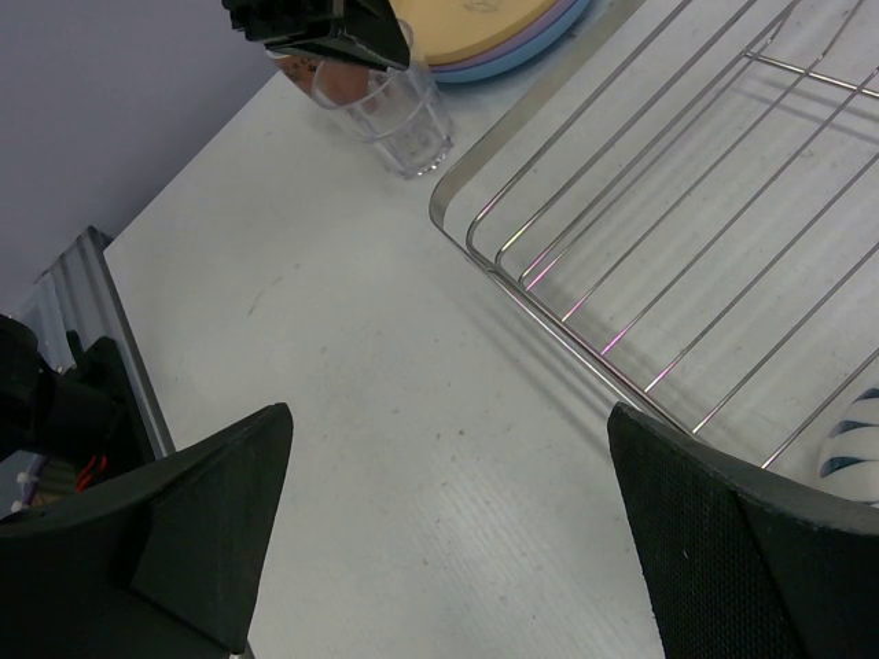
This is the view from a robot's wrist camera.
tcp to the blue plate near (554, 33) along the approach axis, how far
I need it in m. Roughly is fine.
Roughly 0.35 metres.

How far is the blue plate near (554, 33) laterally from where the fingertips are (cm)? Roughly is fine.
Right 8 centimetres.

